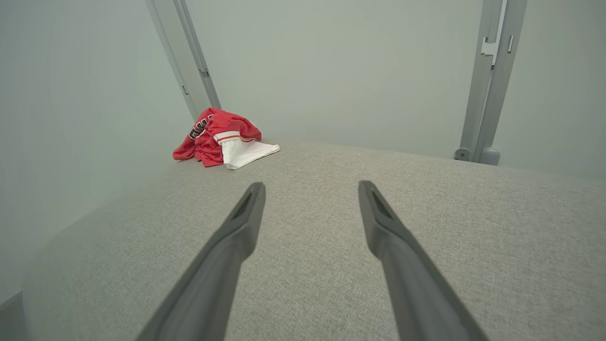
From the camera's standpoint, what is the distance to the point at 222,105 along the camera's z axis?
1.085 m

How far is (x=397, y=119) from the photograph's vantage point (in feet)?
2.221

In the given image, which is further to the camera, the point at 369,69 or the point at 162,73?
the point at 162,73

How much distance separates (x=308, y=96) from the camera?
0.807 metres

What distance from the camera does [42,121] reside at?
62.9 centimetres

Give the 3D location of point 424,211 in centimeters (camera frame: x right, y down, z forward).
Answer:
(13.9, 4.8, 26.2)

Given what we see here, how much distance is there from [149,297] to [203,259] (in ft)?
0.797

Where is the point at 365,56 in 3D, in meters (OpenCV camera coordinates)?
(0.175, -0.312, 0.638)

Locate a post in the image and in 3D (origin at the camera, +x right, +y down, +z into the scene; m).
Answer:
(487, 94), at (0.438, -0.176, 0.538)

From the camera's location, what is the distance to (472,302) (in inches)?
6.85

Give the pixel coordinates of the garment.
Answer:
(213, 137)

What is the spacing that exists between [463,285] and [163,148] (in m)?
1.021

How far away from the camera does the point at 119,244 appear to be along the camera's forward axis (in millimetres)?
320

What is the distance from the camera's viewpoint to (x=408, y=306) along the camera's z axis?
61 mm

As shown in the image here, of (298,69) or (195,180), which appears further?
(298,69)

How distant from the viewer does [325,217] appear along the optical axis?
281 millimetres

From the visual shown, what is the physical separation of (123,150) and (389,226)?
0.987 metres

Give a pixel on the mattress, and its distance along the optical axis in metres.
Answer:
(426, 198), 0.281 metres

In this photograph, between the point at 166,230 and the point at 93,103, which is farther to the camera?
the point at 93,103

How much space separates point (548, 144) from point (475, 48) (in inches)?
11.13
